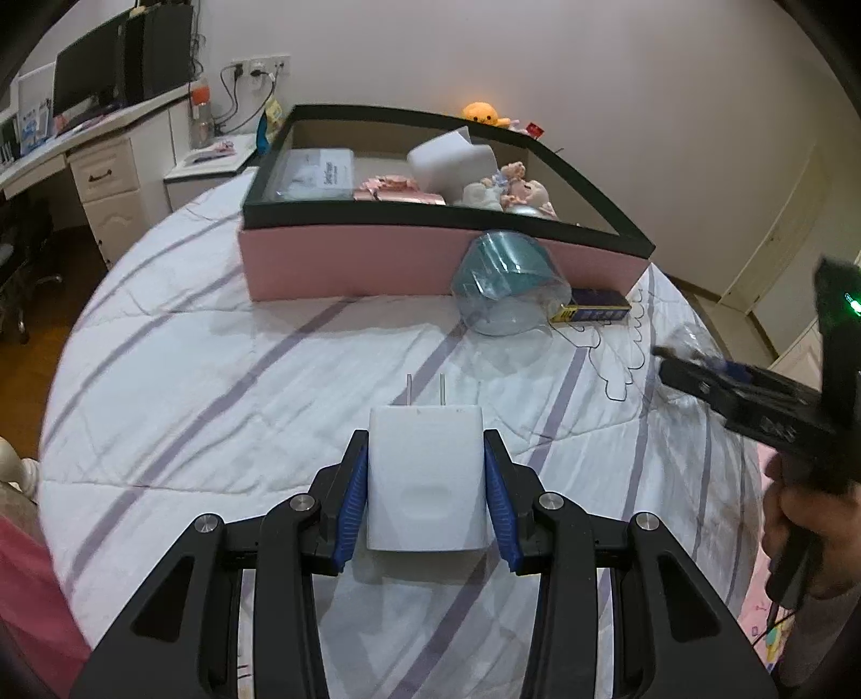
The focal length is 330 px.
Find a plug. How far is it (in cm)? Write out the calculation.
Pixel: (425, 452)
Edges: (368, 463), (483, 463)
Apparent span = 483 − 368 = 115 px
Actual span ≈ 3.7 cm
Depth = focal length × actual span ÷ apparent span = 330 × 3.7 ÷ 115 = 10.6 cm
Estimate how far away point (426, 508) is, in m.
0.094
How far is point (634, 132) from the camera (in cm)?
109.9
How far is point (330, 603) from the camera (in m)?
0.088
